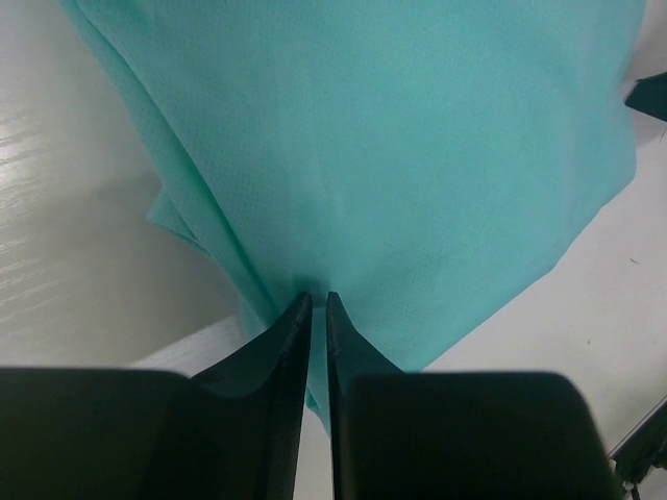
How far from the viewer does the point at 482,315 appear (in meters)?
0.20

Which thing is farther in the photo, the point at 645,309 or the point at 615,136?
the point at 645,309

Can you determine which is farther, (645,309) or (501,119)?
(645,309)

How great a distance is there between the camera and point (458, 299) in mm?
183

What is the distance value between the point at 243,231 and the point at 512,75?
126 millimetres

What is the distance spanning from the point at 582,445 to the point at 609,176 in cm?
26.6

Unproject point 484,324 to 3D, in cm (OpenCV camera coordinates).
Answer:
(8.6, 4.1, 23.4)

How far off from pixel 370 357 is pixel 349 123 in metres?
0.08

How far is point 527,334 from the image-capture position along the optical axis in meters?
0.27

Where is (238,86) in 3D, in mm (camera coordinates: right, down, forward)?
(-27, -46, 113)

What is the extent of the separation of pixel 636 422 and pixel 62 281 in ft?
1.82

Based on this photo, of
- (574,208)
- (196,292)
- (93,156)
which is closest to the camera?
(93,156)

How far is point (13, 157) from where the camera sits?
10.4 cm

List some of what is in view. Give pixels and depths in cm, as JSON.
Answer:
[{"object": "teal shirt", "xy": [396, 156], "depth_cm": 14.7}]

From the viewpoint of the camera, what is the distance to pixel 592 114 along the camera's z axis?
21.4 centimetres

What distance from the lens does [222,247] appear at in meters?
0.13

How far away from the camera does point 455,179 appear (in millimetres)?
165

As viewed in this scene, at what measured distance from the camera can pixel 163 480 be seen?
34 millimetres
